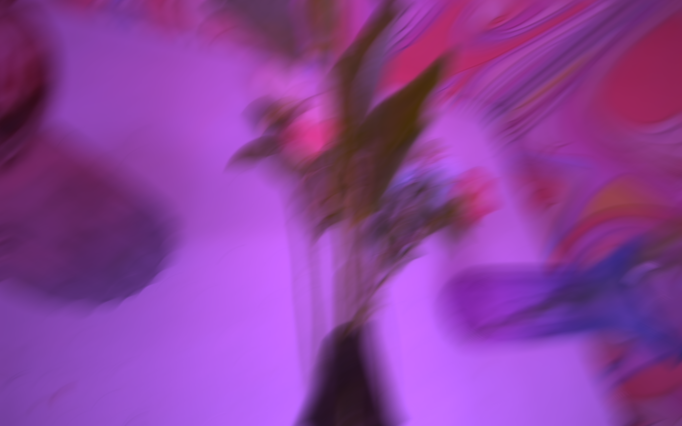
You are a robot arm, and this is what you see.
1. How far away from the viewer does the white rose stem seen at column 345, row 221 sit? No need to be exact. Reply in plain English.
From the viewpoint of this photo, the white rose stem seen at column 345, row 221 is 9 centimeters away.
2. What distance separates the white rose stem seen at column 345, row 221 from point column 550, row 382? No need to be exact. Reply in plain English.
The distance from the white rose stem seen at column 345, row 221 to point column 550, row 382 is 57 centimeters.
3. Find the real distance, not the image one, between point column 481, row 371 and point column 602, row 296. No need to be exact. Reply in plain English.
Measured in 3D, the distance from point column 481, row 371 to point column 602, row 296 is 22 centimeters.
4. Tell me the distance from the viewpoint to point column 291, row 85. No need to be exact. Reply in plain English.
The image puts point column 291, row 85 at a depth of 34 centimeters.
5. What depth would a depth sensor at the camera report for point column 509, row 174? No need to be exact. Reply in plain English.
The range from the camera to point column 509, row 174 is 61 centimeters.
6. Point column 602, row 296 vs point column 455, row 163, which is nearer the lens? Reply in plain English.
Depth-wise, of point column 602, row 296 and point column 455, row 163, the nearer is point column 602, row 296.
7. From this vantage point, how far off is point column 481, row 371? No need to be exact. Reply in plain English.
Seen from the camera, point column 481, row 371 lies at a depth of 37 centimeters.
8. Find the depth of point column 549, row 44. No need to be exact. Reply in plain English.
The distance between the camera and point column 549, row 44 comes out to 55 centimeters.
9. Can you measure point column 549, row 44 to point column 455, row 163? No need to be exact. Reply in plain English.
The estimated distance from point column 455, row 163 to point column 549, row 44 is 34 centimeters.
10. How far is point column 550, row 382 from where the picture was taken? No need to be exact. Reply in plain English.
The camera depth at point column 550, row 382 is 42 centimeters.
